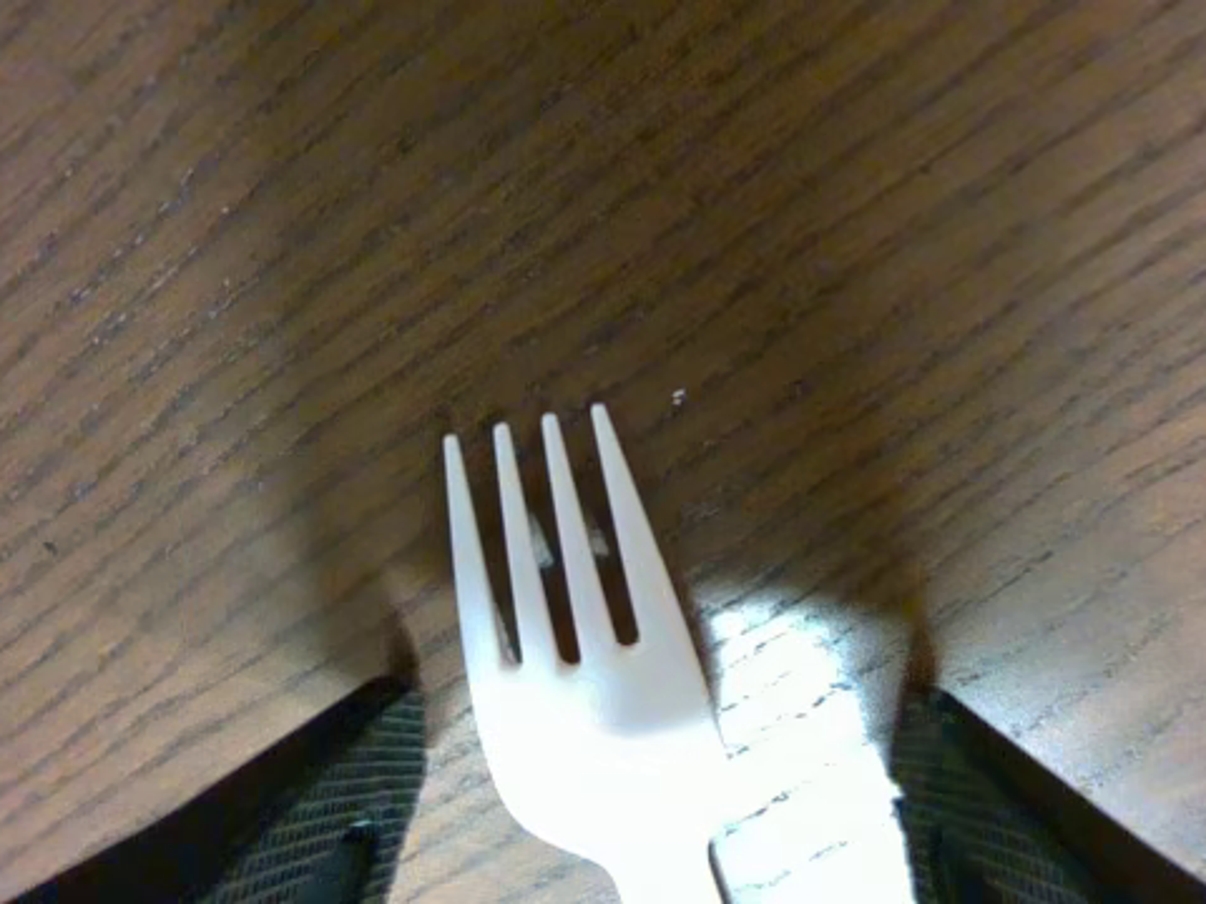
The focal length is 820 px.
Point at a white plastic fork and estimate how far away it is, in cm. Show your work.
Pixel: (601, 742)
Edge pixels: (474, 698), (690, 639)
Span in the image = √((690 - 474)² + (698 - 639)²) = 224 px
True span ≈ 2.5 cm
Distance = focal length · true span / span in the image = 820 · 2.5 / 224 = 9.2 cm
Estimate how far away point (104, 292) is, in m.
0.078
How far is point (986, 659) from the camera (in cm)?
8.9
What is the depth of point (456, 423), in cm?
8.1
